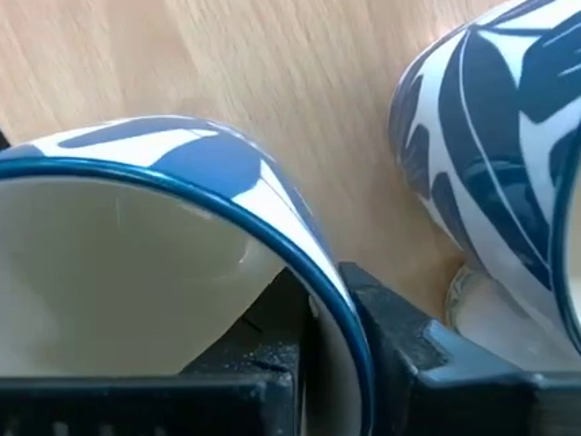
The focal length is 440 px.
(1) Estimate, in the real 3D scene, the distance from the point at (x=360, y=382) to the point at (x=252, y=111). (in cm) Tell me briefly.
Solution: 11.4 cm or so.
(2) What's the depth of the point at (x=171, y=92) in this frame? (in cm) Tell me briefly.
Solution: 15.7 cm, roughly.
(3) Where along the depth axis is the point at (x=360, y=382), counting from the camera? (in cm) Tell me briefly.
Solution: That's 7.5 cm.
